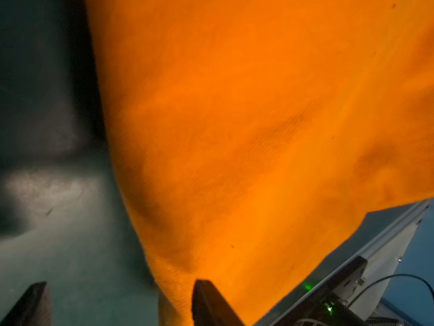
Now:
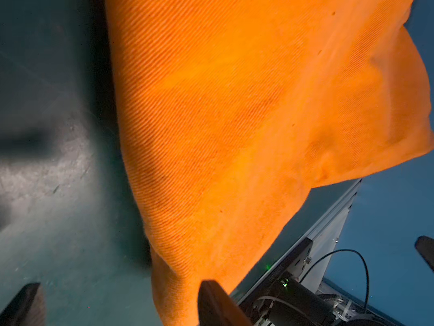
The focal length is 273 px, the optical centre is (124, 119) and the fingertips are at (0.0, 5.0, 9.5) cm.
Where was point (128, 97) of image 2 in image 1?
[113, 115]
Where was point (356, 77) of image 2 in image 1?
[424, 78]
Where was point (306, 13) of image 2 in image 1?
[350, 8]
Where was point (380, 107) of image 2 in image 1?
out of view
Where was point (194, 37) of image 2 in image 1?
[191, 45]
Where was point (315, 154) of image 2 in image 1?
[368, 170]
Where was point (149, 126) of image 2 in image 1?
[138, 149]
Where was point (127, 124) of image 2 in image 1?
[115, 145]
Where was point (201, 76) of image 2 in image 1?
[204, 90]
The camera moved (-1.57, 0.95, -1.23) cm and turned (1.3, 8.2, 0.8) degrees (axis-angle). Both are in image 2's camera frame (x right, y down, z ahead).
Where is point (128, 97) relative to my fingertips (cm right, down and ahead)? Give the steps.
Match in image 1: (113, 115)
Lens distortion: small
Without the rotation = (113, 115) rotated by (-1.3, -8.2, -0.8) degrees = (73, 122)
Disparity in x = 73 - 128 = -55 px
Pixels from centre = 73 - 124 = -51 px
Depth = (focal length × move right - pixels from centre × move ahead) / disparity = (273 × (-1.57) - (-51) × (-1.23)) / (-55) = (-428.61 - 62.73) / (-55) = -491.34 / (-55) = 8.9 cm
Right of the camera = (x - centre x) × depth / focal length = (128 - 124) × 8.9 / 273 = 0.1 cm
Down from the camera = (y - centre y) × depth / focal length = (97 - 119) × 8.9 / 273 = -0.7 cm
From the fingertips = (right, down, depth) - fingertips = (0.1, -0.7, 8.9) - (0.0, 5.0, 9.5) = (0.1, -5.7, -0.6) cm
Between the fingers? no
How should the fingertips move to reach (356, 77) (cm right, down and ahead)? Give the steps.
Match in image 1: (424, 78)
Lens distortion: small
Without the rotation = (424, 78) rotated by (-1.3, -8.2, -0.8) degrees = (348, 86)
Disparity in y = 86 - 77 = 9 px, too small to triangulate
Estimated depth ≈ 21.1 cm
Right of the camera ≈ 18.0 cm
Down from the camera ≈ -3.1 cm
From the fingertips = (right, down, depth) - fingertips = (18.0, -3.1, 21.1) - (0.0, 5.0, 9.5) = (18.0, -8.1, 11.6) cm
Between the fingers? no
